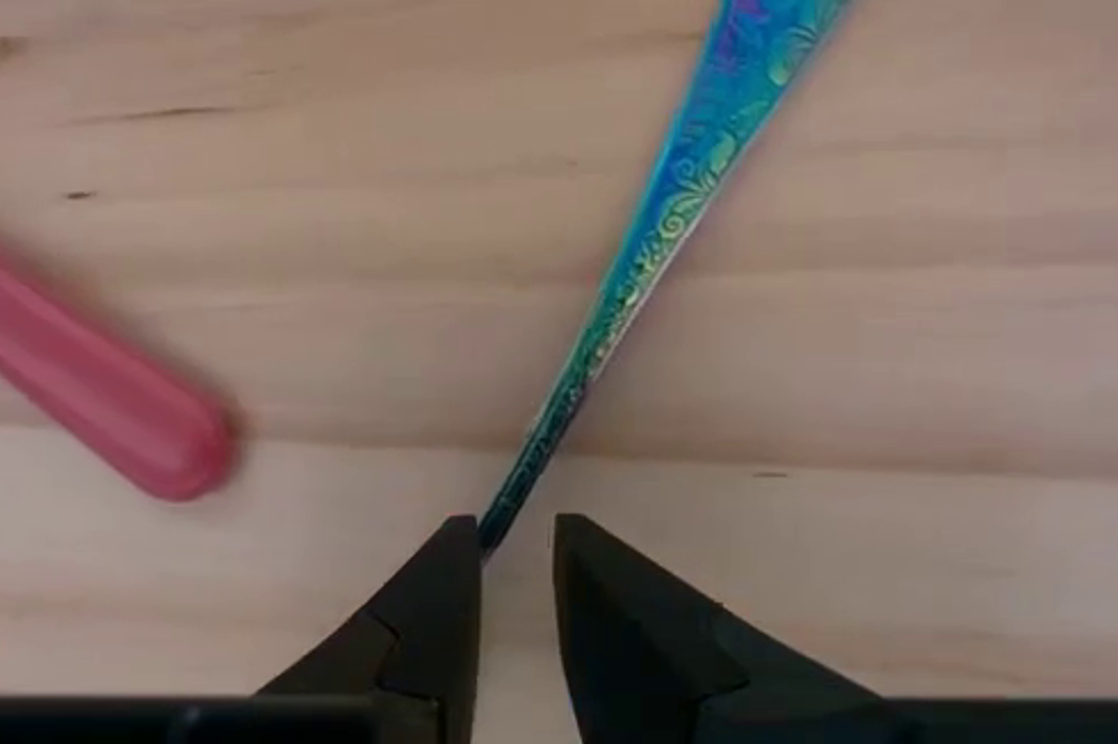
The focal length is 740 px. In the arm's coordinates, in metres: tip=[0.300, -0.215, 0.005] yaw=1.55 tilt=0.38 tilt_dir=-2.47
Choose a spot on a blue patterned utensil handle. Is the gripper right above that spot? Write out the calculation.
Blue patterned utensil handle: at (765, 35)
Going straight down, the gripper lands at: (533, 527)
Gap right in the image ≈ 0.032 m
Gap up in the image ≈ 0.073 m
Image right, in the arm's axes = (cos(yaw), sin(yaw)) = (cos(1.55), sin(1.55)) = (0.021, 1.000)
Image up, in the arm's axes = (-sin(yaw), cos(yaw)) = (-1.000, 0.021)
Move = gap right * image right + gap up * image up = 0.032 * (0.021, 1.000) + 0.073 * (-1.000, 0.021) = (-0.072, 0.034) m
New position = tip + move = (0.300, -0.215) + (-0.072, 0.034) = (0.228, -0.181) m
Length of the move = sqrt((-0.072)^2 + 0.034^2) = 0.080 m
Lined up (within 0.02 m)? 0.080 >= 0.02, so no
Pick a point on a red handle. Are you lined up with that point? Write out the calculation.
Red handle: at (142, 418)
Going straight down, the gripper lands at: (533, 527)
Gap right in the image ≈ -0.065 m
Gap up in the image ≈ 0.017 m
Image right, in the arm's axes = (cos(yaw), sin(yaw)) = (cos(1.55), sin(1.55)) = (0.021, 1.000)
Image up, in the arm's axes = (-sin(yaw), cos(yaw)) = (-1.000, 0.021)
Move = gap right * image right + gap up * image up = -0.065 * (0.021, 1.000) + 0.017 * (-1.000, 0.021) = (-0.018, -0.065) m
New position = tip + move = (0.300, -0.215) + (-0.018, -0.065) = (0.282, -0.280) m
Length of the move = sqrt((-0.018)^2 + (-0.065)^2) = 0.067 m
Lined up (within 0.02 m)? 0.067 >= 0.02, so no
